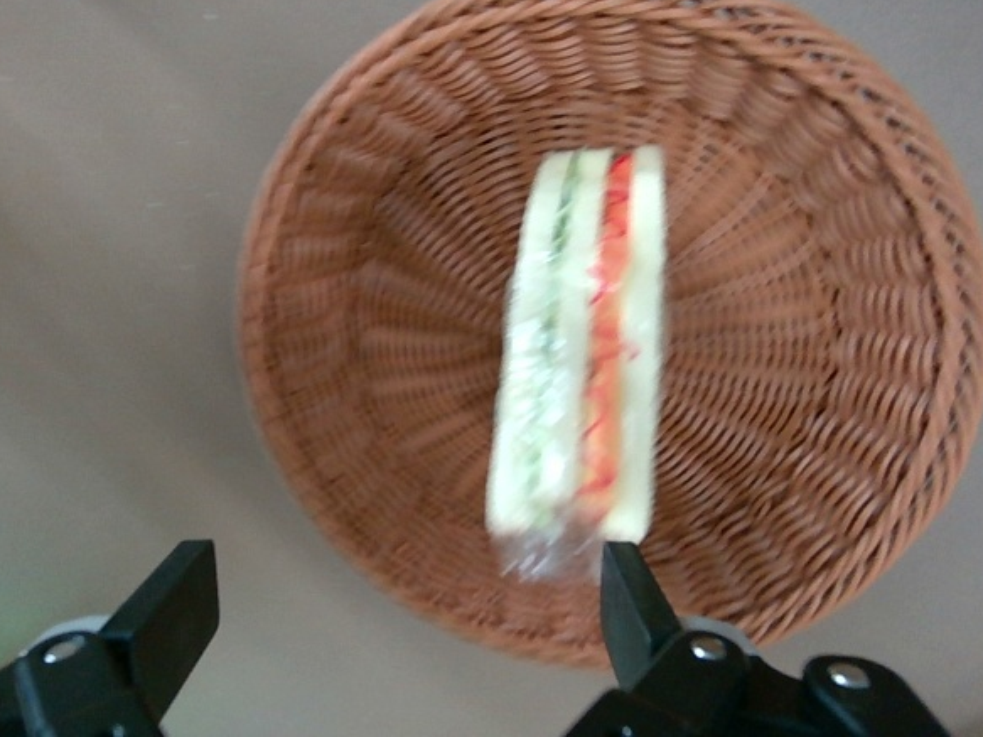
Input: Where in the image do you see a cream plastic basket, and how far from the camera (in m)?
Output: Not in frame.
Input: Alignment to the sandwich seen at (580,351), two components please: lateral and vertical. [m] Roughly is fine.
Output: 0.05 to the right; 0.04 up
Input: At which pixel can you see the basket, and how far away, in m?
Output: (796,182), 0.26 m
